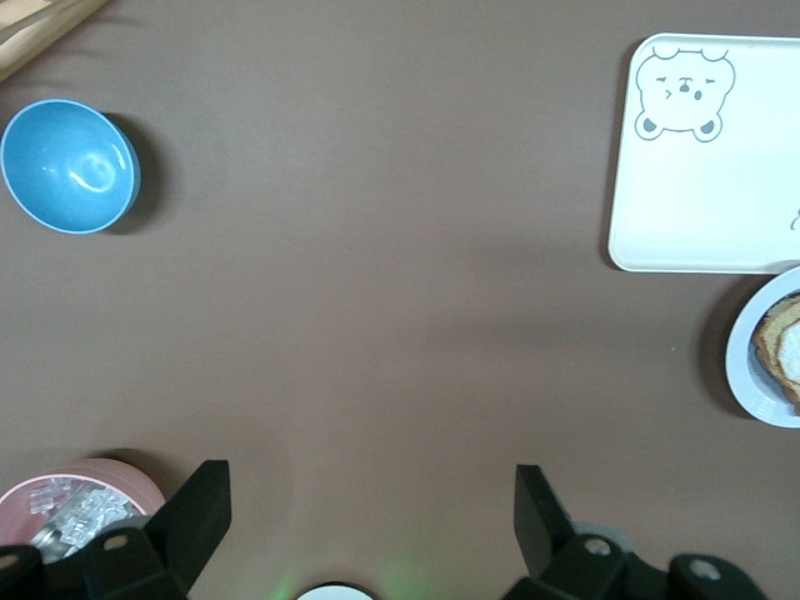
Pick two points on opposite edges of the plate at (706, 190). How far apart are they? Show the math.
Actual size ≈ 27.0 cm
Edge pixels: (703, 272), (708, 36)
Size in the image = √((708 - 703)² + (272 - 36)²) = 236 px
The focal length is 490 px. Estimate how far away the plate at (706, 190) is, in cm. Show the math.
Depth = focal length · actual size / size in the image = 490 · 27.0 / 236 = 56.1 cm
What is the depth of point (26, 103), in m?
0.533
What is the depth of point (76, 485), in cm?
59.0
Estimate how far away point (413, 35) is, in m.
0.531
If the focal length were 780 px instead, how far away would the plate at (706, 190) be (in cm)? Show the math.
Depth = focal length · actual size / size in the image = 780 · 27.0 / 236 = 89.2 cm
